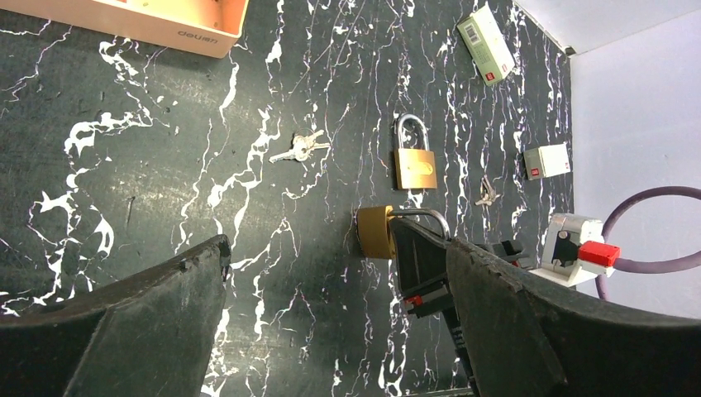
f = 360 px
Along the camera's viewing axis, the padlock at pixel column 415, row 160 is 454 mm out.
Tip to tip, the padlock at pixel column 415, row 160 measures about 100 mm.
